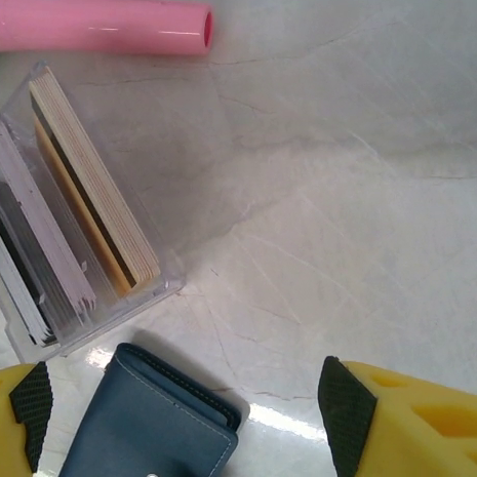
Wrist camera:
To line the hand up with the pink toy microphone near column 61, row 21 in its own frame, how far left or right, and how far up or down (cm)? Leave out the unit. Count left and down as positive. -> (5.9, -7.9)
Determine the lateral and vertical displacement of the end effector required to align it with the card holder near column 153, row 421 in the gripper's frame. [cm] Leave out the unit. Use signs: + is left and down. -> (1.5, 10.6)
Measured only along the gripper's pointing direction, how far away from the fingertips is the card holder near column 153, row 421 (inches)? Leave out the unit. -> 2.9
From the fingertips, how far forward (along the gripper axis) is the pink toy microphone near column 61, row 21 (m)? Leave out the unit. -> 0.150
